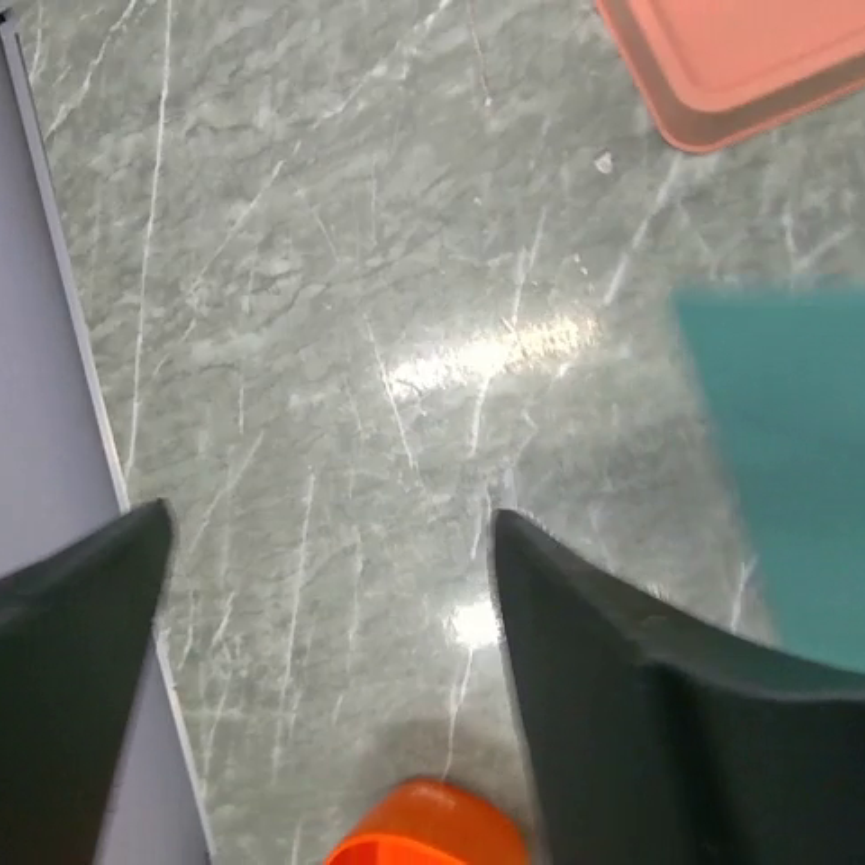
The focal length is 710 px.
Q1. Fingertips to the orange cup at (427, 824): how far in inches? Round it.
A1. 11

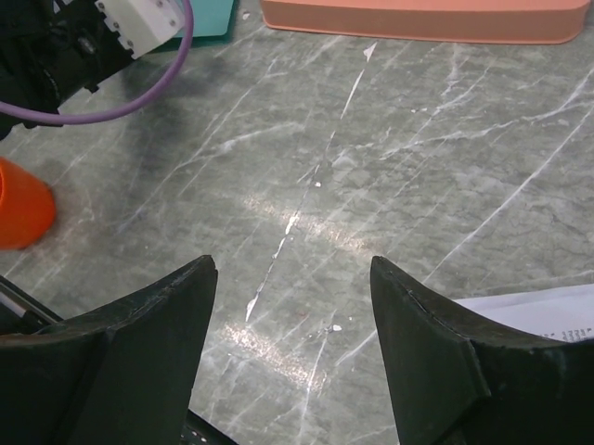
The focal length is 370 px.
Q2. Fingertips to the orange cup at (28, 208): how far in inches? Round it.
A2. 17

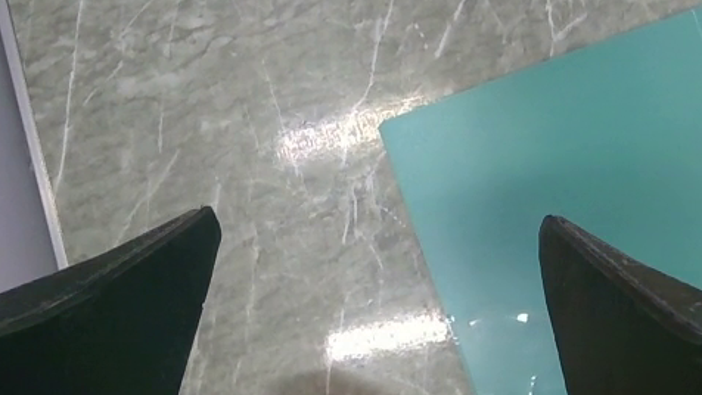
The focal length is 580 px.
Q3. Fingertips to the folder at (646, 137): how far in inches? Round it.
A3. 12

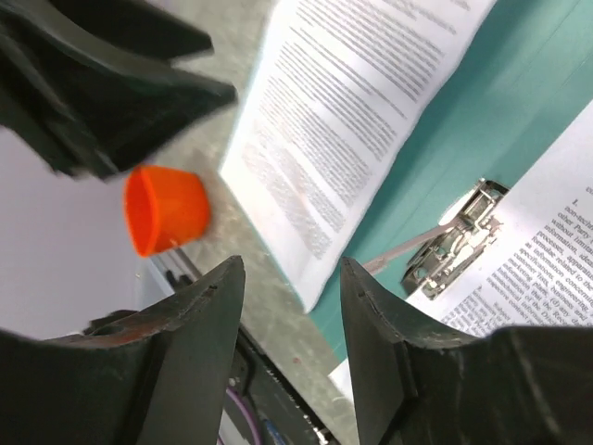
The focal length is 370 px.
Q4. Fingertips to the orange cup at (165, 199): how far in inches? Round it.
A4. 13

